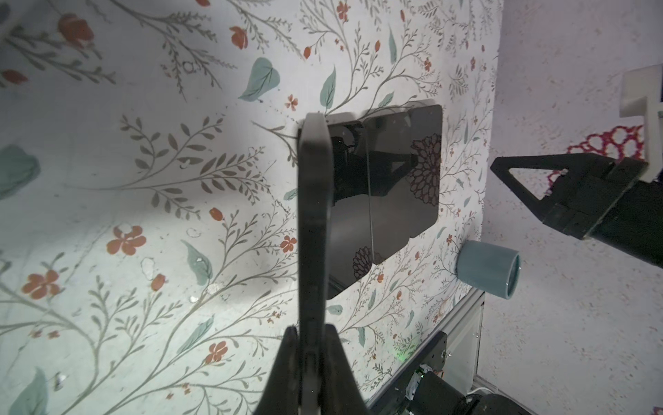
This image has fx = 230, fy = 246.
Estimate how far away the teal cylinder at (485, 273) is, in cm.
36.5
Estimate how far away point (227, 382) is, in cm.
17.6
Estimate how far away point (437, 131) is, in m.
0.288
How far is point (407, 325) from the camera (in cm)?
33.8
